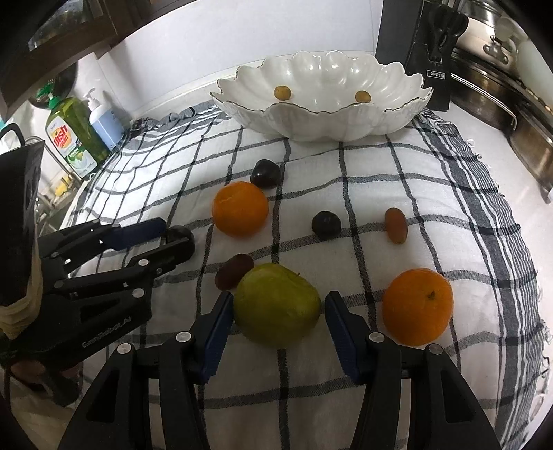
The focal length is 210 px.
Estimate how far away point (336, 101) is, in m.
0.26
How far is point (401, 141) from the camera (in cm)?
20.4
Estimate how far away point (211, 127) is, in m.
0.30
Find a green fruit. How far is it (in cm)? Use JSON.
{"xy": [277, 306], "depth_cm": 9.9}
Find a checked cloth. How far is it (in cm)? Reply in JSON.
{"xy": [294, 399], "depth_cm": 10.4}
